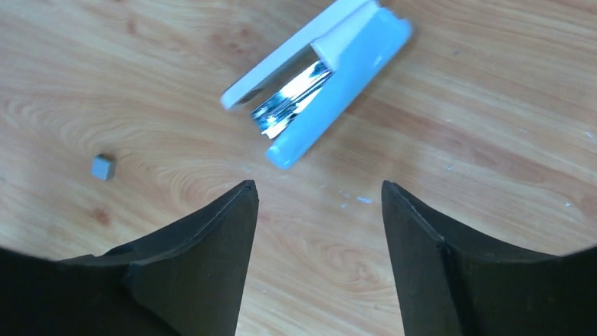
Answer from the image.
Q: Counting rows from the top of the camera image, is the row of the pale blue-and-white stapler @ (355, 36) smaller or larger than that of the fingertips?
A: smaller
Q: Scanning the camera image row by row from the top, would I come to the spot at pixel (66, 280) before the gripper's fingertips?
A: no
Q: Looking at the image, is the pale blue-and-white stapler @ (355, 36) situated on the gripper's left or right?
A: right
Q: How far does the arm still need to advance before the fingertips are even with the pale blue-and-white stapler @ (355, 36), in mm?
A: 67 millimeters
